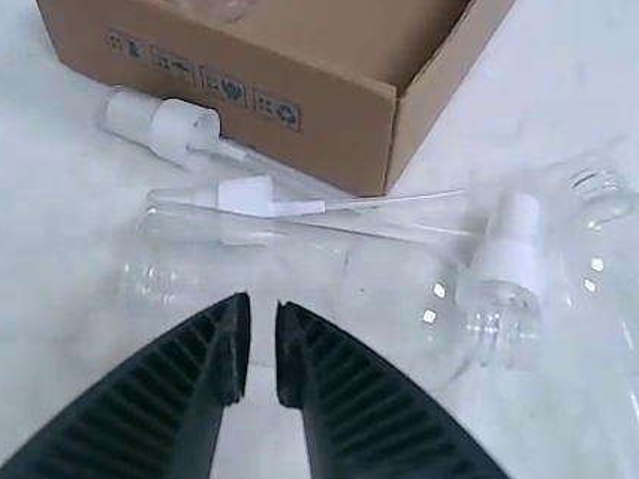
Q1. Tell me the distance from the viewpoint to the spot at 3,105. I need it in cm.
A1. 27.4cm or so.

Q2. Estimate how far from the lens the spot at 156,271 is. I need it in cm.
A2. Approximately 22.8cm.

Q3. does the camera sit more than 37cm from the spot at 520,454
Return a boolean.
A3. False

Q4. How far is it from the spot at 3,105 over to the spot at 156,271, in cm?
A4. roughly 11.0cm

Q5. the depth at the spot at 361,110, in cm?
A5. Estimated at 20.9cm.

